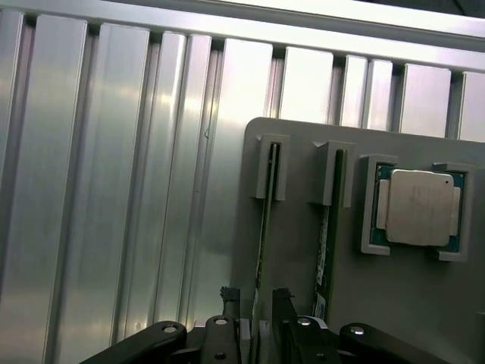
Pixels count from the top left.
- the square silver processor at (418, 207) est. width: 49 millimeters
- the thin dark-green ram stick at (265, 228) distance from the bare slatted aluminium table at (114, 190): 97 millimeters
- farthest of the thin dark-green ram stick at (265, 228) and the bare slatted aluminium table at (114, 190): the bare slatted aluminium table
